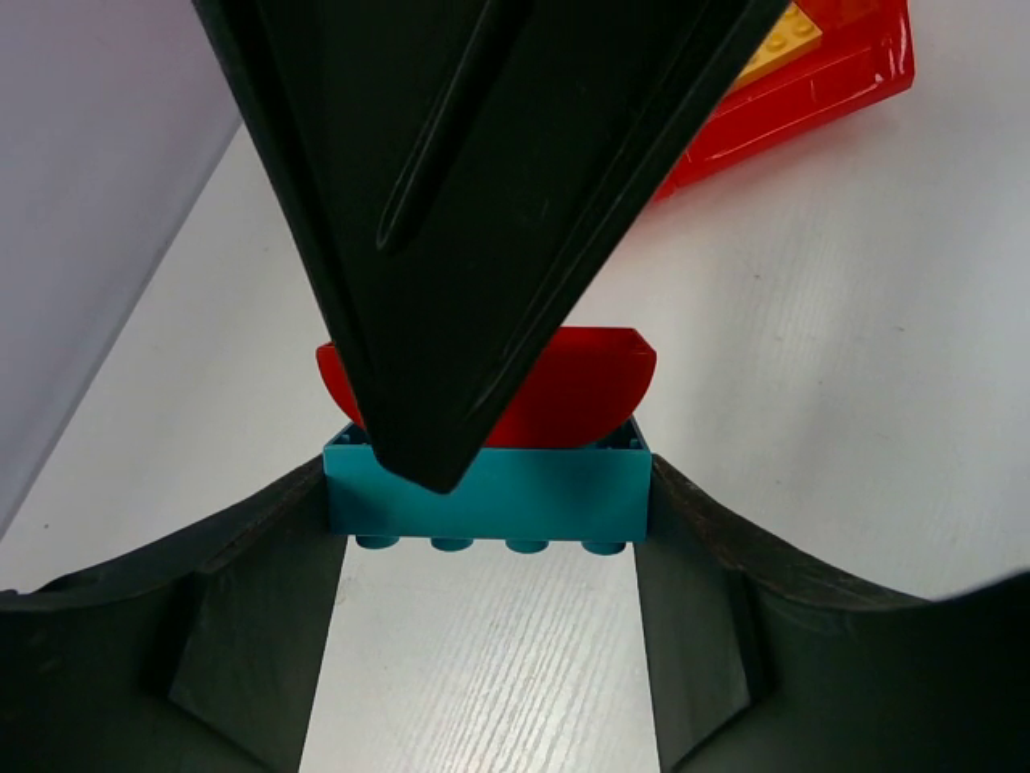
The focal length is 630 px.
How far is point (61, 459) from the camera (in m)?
0.43
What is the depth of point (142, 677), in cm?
6.6
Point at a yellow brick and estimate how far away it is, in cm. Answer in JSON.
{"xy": [795, 33], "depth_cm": 33.6}
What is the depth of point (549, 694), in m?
0.28
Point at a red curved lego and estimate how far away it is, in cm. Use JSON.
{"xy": [588, 382], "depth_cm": 11.4}
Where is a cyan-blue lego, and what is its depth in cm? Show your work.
Position in the image: (527, 498)
Edges: (329, 493), (648, 486)
Apparent size = sqrt((648 - 329)**2 + (493 - 486)**2) = 319 px
Real size ~ 6.2 cm
Depth = focal length * real size / apparent size = 630 * 6.2 / 319 = 12.2 cm
